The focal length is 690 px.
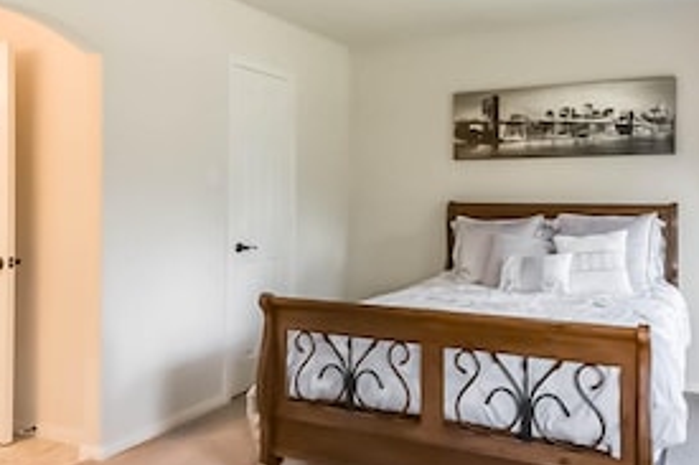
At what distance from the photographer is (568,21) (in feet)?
15.0

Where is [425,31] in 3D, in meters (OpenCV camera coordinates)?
(0.57, -1.48, 4.95)

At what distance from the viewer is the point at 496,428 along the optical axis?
2.58 m

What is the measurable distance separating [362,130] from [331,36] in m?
0.81

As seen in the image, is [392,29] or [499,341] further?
[392,29]

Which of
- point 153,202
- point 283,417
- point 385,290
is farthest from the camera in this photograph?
point 385,290

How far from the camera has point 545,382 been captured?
98.3 inches

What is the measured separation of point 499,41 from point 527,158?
88 cm

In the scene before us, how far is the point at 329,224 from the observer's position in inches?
213

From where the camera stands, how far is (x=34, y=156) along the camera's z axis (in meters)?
3.69

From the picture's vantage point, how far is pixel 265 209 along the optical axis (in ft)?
15.3

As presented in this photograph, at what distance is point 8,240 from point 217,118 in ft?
4.26

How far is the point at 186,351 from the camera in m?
4.02

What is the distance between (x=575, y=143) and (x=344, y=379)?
8.58ft

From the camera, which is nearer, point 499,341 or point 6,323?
point 499,341

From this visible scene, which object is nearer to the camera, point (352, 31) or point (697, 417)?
point (697, 417)

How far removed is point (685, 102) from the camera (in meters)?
4.25

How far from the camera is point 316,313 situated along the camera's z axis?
294 cm

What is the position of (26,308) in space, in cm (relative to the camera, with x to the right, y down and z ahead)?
(-168, 39, 378)

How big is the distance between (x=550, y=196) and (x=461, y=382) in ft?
8.05

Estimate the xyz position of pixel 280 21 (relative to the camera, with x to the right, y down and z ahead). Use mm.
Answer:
(-452, -1444, 4647)

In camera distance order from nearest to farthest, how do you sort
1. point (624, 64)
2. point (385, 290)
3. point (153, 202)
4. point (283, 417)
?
point (283, 417)
point (153, 202)
point (624, 64)
point (385, 290)

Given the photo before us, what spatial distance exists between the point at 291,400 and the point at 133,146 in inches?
61.2
